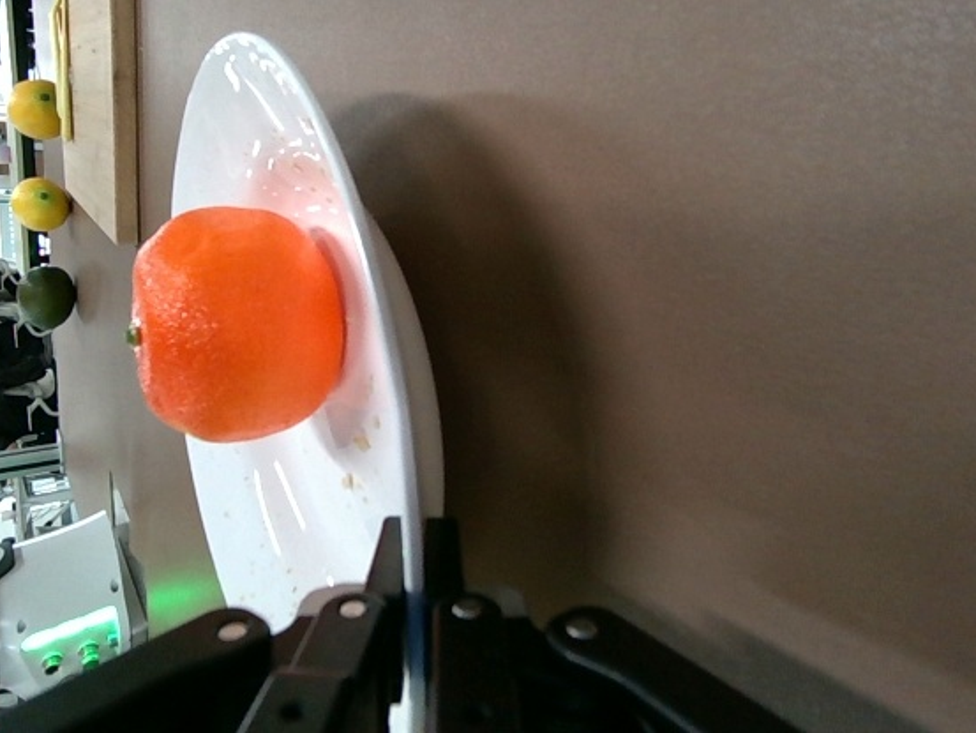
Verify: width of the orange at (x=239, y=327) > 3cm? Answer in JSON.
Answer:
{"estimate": true}
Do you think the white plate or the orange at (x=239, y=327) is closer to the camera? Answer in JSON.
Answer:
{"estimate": "orange"}
